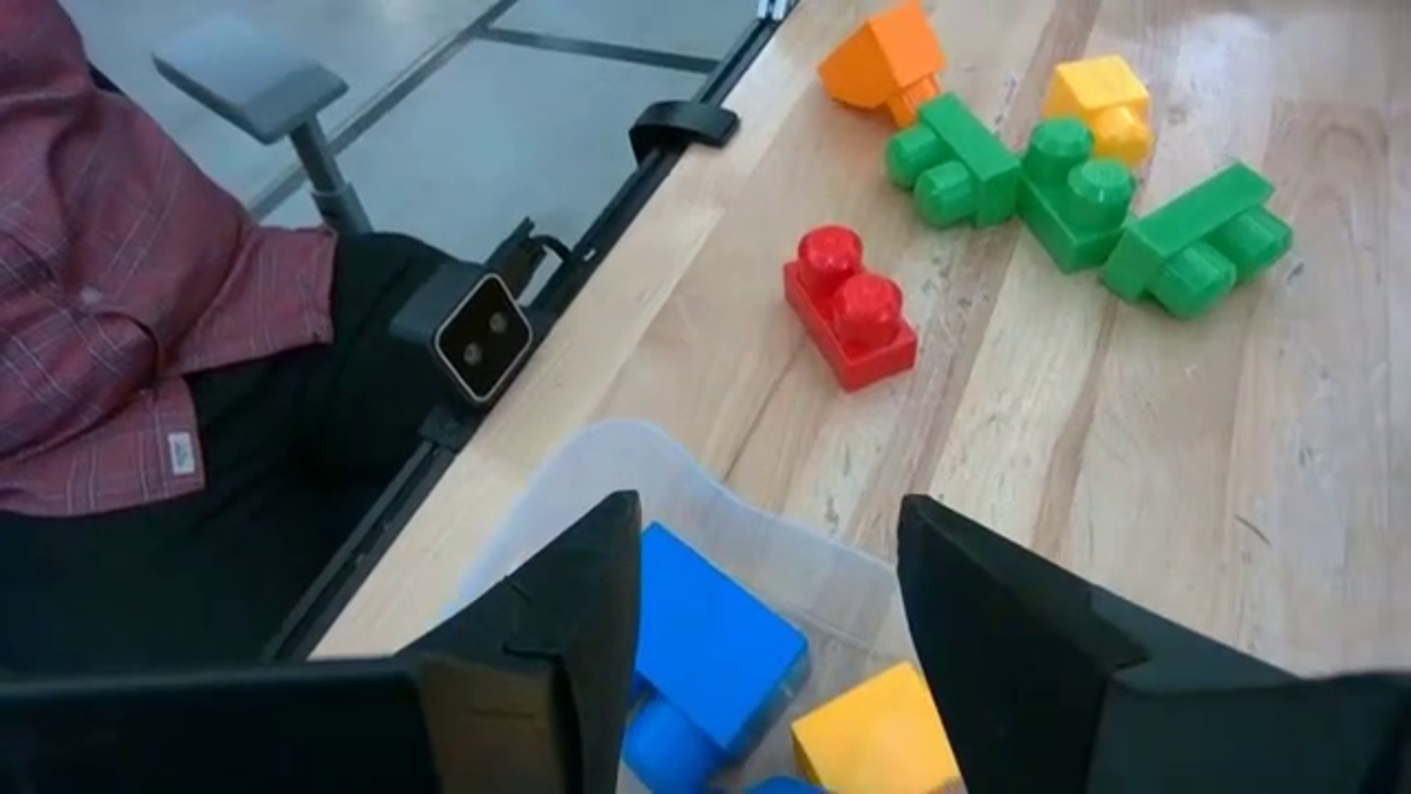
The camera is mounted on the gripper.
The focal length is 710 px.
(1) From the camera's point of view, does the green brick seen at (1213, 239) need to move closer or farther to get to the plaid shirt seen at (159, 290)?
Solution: farther
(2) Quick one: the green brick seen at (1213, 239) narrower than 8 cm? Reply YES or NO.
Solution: YES
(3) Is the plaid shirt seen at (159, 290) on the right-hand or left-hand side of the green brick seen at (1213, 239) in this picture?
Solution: left
